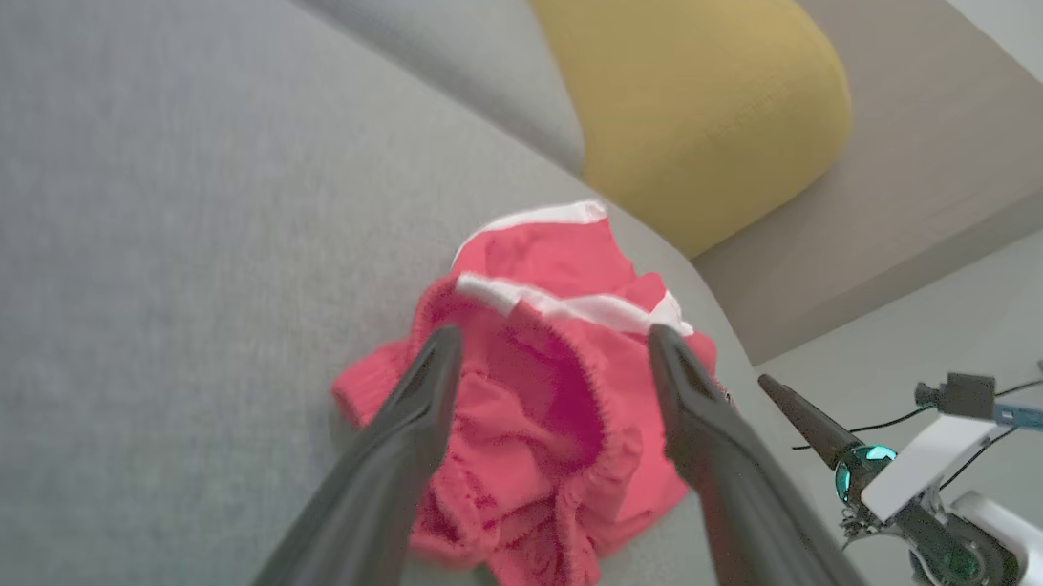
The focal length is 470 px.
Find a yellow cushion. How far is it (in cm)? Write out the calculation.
Position in the image: (702, 73)
Endpoints: (575, 107), (816, 27)
Size in the image = √((816 - 575)² + (107 - 27)²) = 254 px
Actual size ≈ 34.0 cm
Depth = focal length × actual size / size in the image = 470 × 34.0 / 254 = 62.9 cm
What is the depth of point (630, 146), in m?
0.680
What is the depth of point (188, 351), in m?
0.133
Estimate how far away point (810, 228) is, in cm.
79.5
